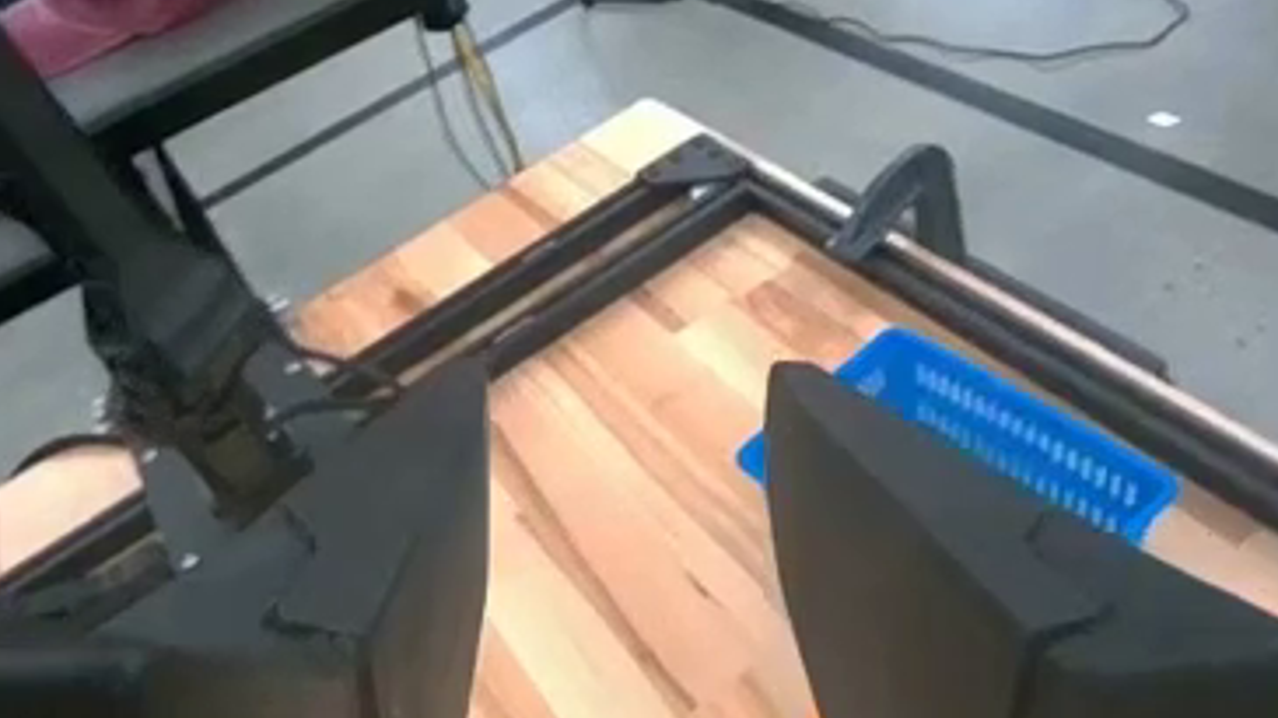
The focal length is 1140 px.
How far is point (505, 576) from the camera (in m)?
0.595
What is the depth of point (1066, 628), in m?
0.061
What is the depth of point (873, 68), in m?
2.398
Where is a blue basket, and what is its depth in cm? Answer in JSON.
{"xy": [1094, 478], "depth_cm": 49.1}
